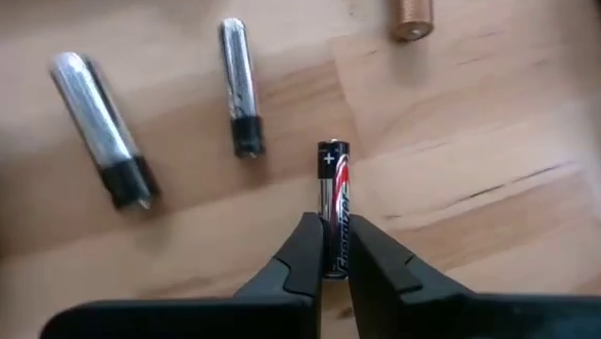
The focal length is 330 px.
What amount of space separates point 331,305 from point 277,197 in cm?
3.8

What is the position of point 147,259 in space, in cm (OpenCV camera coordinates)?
(-4.6, 2.7, 9.9)

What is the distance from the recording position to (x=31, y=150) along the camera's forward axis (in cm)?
9.8

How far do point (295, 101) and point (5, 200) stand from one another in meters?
0.09

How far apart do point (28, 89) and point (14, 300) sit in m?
0.06

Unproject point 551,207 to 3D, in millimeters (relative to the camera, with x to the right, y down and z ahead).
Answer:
(85, 13, 111)

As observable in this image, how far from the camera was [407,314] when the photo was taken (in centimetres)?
5.4

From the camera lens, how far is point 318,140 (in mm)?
106

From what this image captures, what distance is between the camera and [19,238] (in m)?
0.10

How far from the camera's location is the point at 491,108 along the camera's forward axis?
0.366 ft

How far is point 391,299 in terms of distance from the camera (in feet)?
0.20

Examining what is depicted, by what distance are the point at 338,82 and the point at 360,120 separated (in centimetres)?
1.4

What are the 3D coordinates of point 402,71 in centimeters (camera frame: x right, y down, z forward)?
(3.4, -3.2, 11.0)

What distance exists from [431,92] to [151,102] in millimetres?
90

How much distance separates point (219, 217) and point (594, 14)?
0.15m

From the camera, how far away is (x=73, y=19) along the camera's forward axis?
0.10 meters

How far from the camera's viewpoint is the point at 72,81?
0.314 feet

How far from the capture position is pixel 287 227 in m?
0.10
